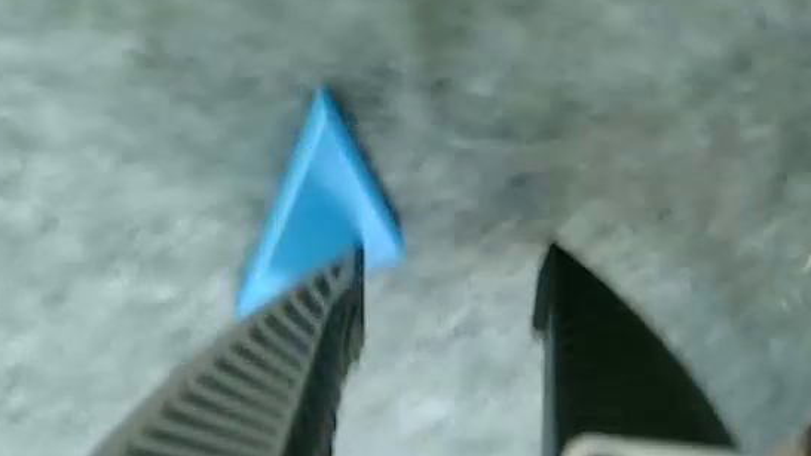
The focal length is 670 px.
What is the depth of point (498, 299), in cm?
13.1
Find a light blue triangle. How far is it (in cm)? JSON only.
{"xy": [318, 205], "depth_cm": 10.9}
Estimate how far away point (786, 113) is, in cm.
12.1
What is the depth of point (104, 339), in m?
0.12
